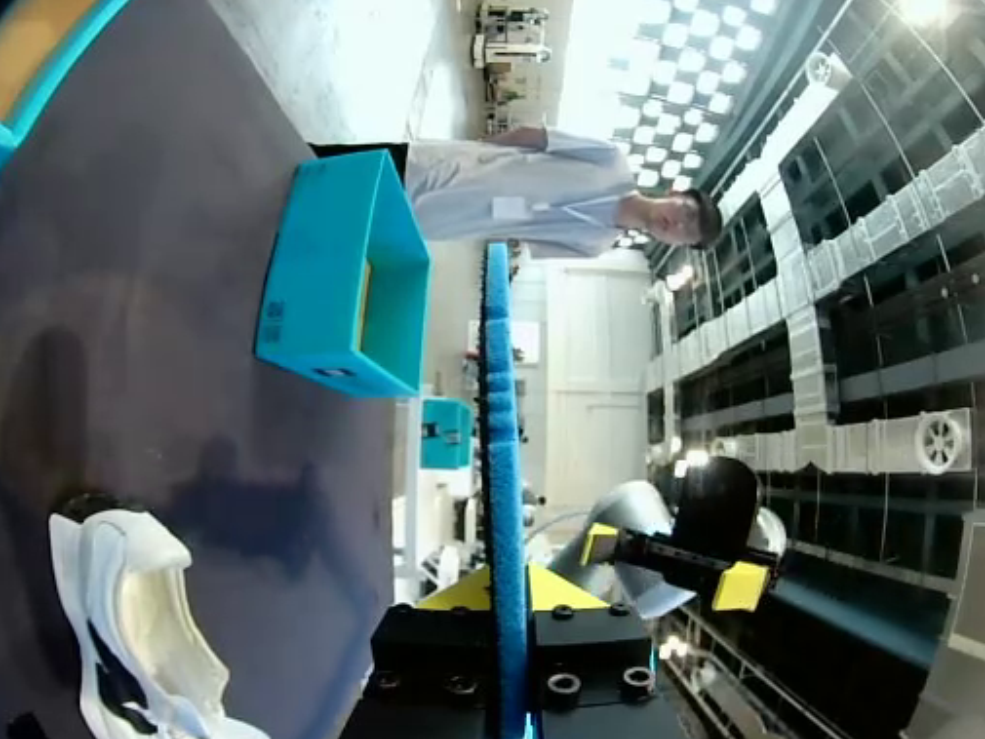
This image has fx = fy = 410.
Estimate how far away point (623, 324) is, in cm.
750.5
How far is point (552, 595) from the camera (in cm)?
8.6
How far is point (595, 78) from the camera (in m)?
4.629
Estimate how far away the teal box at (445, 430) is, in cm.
169.3
